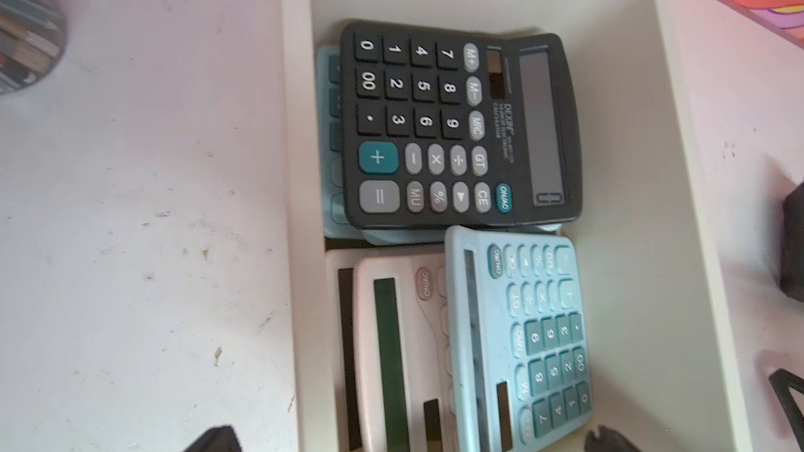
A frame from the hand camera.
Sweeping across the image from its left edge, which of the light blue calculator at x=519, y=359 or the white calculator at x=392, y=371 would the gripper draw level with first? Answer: the white calculator
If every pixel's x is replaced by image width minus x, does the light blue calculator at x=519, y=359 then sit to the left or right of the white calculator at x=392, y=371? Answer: left
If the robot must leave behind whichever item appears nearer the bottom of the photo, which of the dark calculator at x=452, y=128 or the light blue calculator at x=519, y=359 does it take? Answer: the dark calculator
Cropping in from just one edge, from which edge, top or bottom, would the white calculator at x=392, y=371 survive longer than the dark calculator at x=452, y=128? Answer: top
